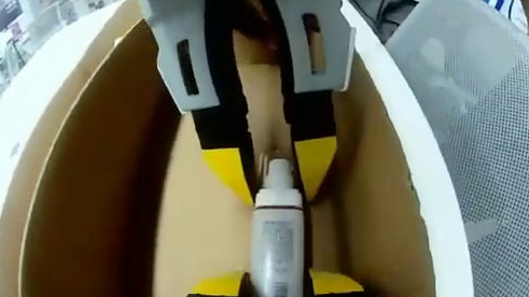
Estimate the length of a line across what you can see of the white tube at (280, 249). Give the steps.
True span ≈ 2.8 cm
Edges: (250, 249), (304, 249)
Apparent span = 304 - 250 = 54 px
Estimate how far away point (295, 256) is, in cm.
10.8
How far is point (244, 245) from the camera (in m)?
0.14
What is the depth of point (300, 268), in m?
0.10
